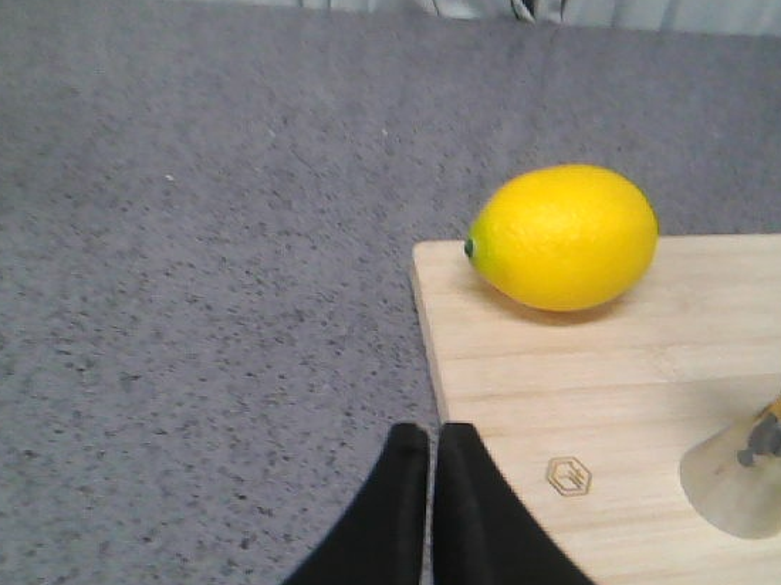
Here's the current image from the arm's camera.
[request] Would pushing the jigger to the left, as seen from the camera, move it toward the lemon? Answer in JSON.
[reply] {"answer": "yes"}
[request] For someone behind the camera facing the same way, is the lemon on their left-hand side? Answer in JSON.
[reply] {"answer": "no"}
[request] If this picture were rotated 90 degrees counterclockwise, which of the jigger or the lemon would be further left? Answer in JSON.
[reply] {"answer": "the lemon"}
[request] Nudging the jigger sideways with fingers on its left side in the camera's view: away from the gripper or toward the gripper? Answer in JSON.
[reply] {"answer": "away from the gripper"}
[request] If the image is revealed gradually from the bottom up, which of the lemon or the jigger appears first? Answer in JSON.
[reply] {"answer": "the jigger"}
